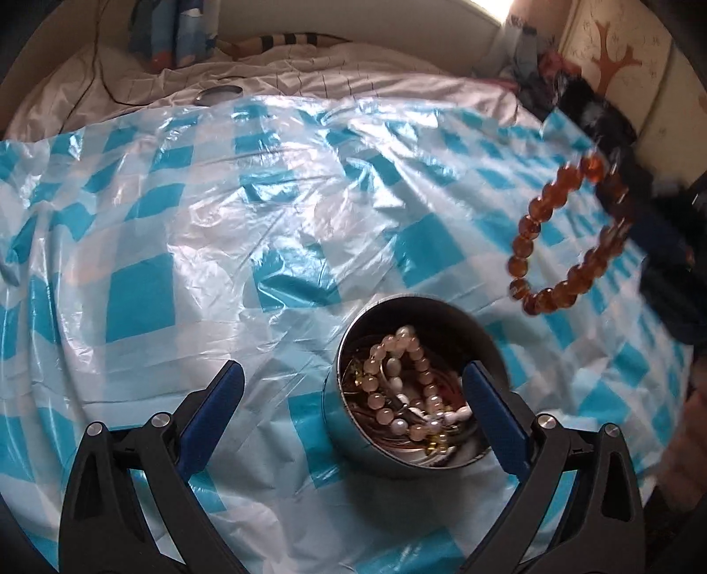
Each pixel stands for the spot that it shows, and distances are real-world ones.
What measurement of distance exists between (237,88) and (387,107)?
1.012ft

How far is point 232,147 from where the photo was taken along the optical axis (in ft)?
0.913

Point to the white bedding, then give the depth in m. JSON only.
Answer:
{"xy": [309, 74], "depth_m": 0.484}

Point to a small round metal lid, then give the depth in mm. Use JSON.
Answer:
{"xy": [219, 95], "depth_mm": 389}

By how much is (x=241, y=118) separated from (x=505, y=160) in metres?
0.476

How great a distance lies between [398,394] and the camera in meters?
0.133

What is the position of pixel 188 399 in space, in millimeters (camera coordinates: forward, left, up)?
(77, 56, -39)

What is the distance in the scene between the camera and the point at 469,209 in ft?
0.884

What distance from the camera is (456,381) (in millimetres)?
150

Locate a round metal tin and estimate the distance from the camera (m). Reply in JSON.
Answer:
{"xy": [348, 436], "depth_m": 0.108}

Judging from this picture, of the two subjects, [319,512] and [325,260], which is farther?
[325,260]

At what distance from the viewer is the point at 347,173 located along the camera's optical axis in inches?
10.75

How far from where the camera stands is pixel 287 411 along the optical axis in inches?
5.10

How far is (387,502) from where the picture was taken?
0.112m

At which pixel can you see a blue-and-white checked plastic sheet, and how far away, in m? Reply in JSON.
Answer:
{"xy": [176, 247], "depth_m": 0.161}

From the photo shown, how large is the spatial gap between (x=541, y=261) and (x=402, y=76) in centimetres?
57.8

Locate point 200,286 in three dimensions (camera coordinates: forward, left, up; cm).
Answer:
(15.2, 9.4, 0.1)

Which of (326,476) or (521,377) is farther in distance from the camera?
(521,377)

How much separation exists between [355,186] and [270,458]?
0.799 ft

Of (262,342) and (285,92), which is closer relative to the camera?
(262,342)

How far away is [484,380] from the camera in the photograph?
0.091 metres
